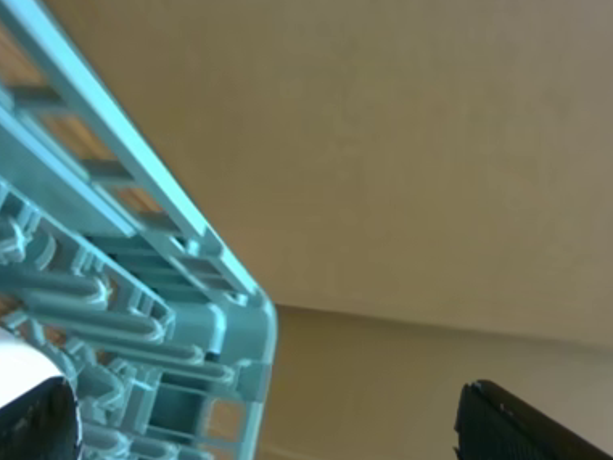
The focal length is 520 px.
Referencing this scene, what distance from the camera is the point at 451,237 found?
0.419 m

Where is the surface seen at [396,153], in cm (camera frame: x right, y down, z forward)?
(5.6, -4.8, 33.4)

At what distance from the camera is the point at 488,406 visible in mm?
86

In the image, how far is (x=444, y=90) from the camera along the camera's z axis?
0.278 metres

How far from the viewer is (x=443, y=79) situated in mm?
271

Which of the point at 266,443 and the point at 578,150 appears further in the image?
the point at 266,443

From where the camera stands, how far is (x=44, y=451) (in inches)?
3.12

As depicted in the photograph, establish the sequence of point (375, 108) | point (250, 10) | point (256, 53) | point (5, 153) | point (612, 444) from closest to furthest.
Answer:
point (5, 153), point (250, 10), point (256, 53), point (375, 108), point (612, 444)

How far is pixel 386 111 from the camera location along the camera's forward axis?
0.299 metres

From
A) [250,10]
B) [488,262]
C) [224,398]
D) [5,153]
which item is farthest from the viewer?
[488,262]

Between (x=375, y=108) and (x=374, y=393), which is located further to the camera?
(x=374, y=393)

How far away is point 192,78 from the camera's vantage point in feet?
0.983

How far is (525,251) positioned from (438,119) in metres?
0.172

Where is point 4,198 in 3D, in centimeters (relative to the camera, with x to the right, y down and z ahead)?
(-14.0, -1.4, 23.0)

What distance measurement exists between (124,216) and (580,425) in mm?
553

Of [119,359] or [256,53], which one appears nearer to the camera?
[256,53]

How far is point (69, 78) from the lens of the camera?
0.161 metres

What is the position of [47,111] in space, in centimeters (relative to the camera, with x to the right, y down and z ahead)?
(-9.6, -4.4, 18.4)

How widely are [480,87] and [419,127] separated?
0.147 ft

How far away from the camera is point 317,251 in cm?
48.6

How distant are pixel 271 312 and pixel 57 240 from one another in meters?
0.167

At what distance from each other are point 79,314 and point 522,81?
0.258 m

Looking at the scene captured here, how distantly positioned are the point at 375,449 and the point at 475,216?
347 millimetres
